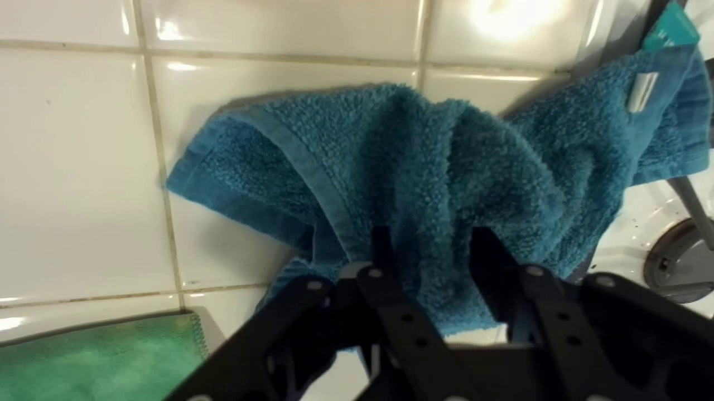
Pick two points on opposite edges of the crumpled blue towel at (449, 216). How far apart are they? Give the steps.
Physical span ~ 9.1 cm
Edges: (433, 102), (466, 330)
Span in the image = sqrt((466 - 433)**2 + (330 - 102)**2) = 230 px
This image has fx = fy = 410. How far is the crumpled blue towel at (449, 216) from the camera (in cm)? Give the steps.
Depth = focal length * physical span / span in the image = 410 * 9.1 / 230 = 16.2 cm
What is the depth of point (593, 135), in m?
0.183
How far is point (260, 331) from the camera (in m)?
0.098
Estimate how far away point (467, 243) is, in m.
0.159
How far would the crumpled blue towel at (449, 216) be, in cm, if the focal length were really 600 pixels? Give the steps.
Depth = focal length * physical span / span in the image = 600 * 9.1 / 230 = 23.7 cm
